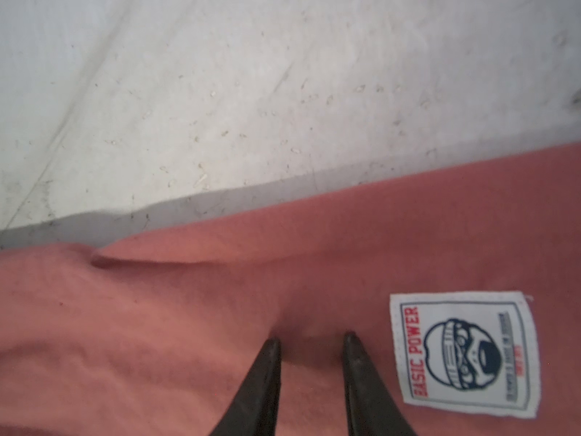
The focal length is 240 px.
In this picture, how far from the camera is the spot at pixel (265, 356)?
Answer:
Close to 3.3 in.
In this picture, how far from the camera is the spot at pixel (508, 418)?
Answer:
Close to 3.0 in.
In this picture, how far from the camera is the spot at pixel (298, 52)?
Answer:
Close to 3.7 in.
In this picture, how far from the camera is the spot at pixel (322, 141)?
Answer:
Close to 3.7 in.
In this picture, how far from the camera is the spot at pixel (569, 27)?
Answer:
Close to 2.6 in.
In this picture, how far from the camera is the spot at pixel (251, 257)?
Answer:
Close to 3.9 in.
